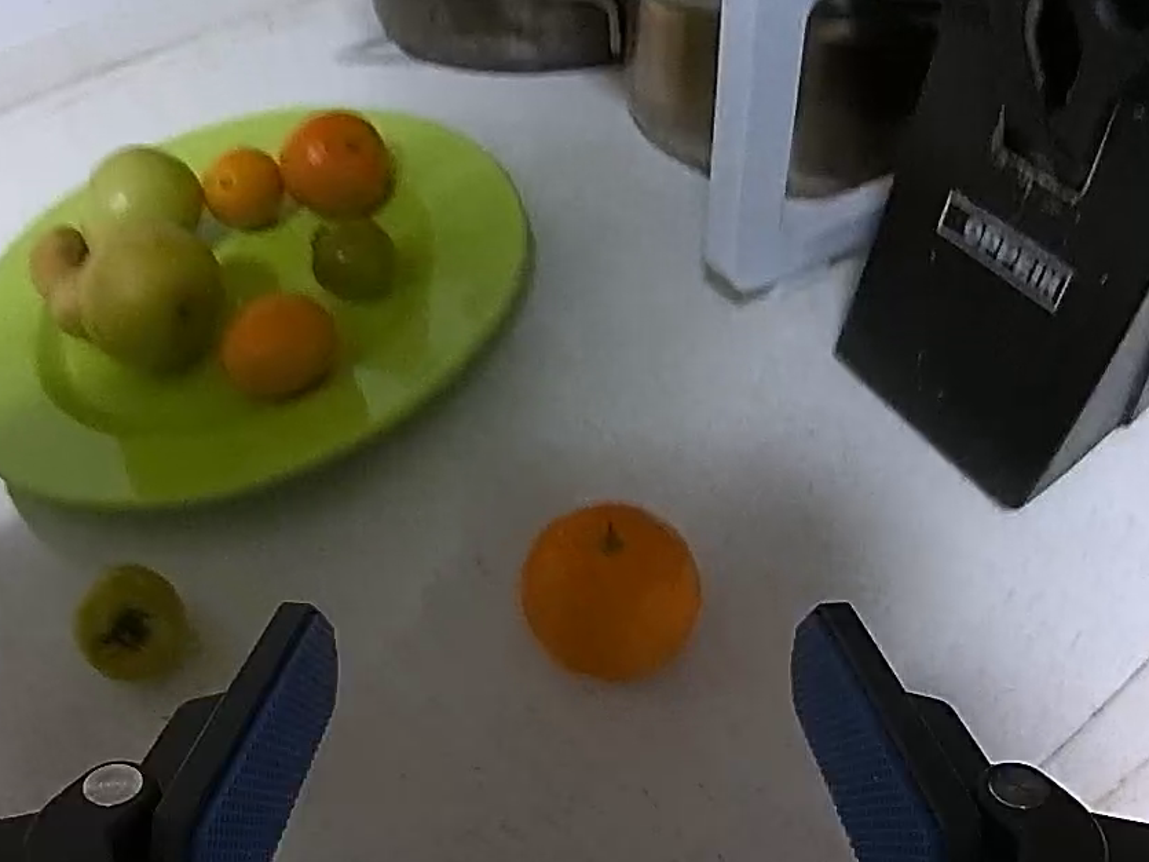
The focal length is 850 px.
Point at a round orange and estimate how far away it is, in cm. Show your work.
Location: (611, 590)
Opposite edges: (582, 509), (639, 680)
Size in the image = sqrt((639 - 582)^2 + (680 - 509)^2) = 180 px
True size ≈ 4.1 cm
Depth = focal length * true size / size in the image = 850 * 4.1 / 180 = 19.4 cm
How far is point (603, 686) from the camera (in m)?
0.194
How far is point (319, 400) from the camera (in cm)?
24.4
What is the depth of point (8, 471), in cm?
21.8
